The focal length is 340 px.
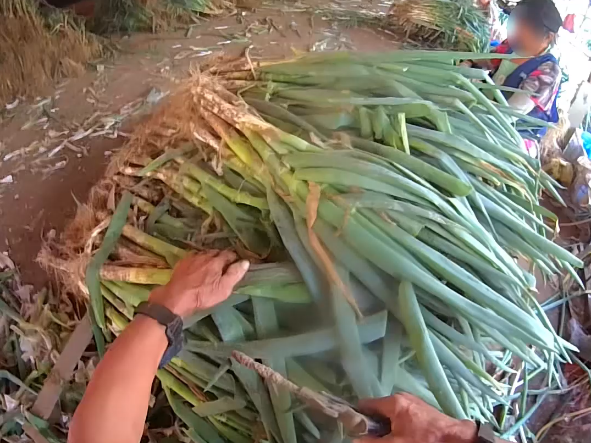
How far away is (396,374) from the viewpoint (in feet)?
1.599

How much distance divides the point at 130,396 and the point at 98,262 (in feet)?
1.209

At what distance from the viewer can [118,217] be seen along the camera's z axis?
0.645m

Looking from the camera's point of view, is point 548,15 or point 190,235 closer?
point 190,235

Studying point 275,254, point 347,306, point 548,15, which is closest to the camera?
point 347,306

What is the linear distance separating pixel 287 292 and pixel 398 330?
0.598 feet

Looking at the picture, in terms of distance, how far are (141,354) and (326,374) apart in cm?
27.1

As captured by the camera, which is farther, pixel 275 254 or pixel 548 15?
pixel 548 15

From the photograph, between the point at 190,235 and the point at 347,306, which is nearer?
the point at 347,306

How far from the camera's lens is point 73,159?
141.0cm

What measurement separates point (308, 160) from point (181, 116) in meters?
0.375

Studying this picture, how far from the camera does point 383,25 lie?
365.8 centimetres

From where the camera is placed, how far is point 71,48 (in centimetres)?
196.0

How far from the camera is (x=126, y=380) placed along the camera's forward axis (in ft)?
0.971

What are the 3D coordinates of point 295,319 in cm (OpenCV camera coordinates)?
(-0.3, 15.7, 52.4)

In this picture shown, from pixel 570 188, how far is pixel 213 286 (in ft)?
6.147

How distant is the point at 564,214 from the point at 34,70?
3.647 meters

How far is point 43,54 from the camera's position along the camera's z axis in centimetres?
185.3

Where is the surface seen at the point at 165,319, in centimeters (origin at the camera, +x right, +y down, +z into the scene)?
(-16.2, 12.0, 38.2)

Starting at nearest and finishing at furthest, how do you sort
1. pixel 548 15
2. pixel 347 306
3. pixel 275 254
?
pixel 347 306
pixel 275 254
pixel 548 15

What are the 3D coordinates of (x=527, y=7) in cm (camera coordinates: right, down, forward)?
(85.9, -81.7, 86.0)

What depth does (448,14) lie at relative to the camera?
295.5 centimetres

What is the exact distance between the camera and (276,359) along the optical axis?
0.476 m
